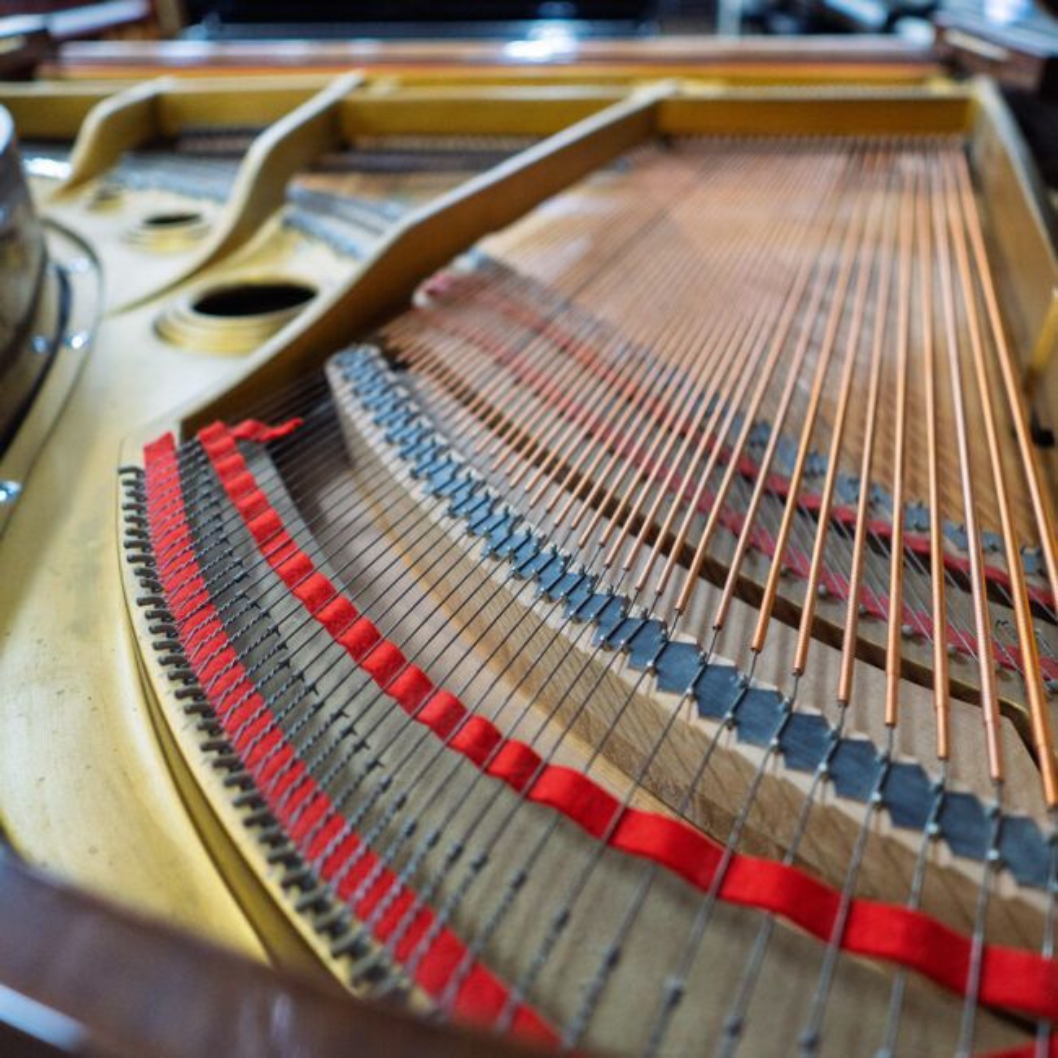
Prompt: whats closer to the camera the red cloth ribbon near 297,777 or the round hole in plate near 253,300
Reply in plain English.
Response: In this photo, of the red cloth ribbon near 297,777 and the round hole in plate near 253,300, the one closer to the camera is the red cloth ribbon.

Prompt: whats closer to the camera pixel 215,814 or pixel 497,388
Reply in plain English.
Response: In this photo, of pixel 215,814 and pixel 497,388, the one closer to the camera is pixel 215,814.

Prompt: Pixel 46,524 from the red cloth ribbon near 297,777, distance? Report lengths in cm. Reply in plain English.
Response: The segment joining pixel 46,524 and the red cloth ribbon near 297,777 has a length of 24.1 cm.

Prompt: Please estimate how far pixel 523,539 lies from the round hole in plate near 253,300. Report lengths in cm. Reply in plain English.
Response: Measured point to point, pixel 523,539 and the round hole in plate near 253,300 are 43.8 cm apart.

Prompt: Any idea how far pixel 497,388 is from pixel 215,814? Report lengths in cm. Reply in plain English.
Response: The distance separating pixel 497,388 and pixel 215,814 is roughly 34.3 cm.

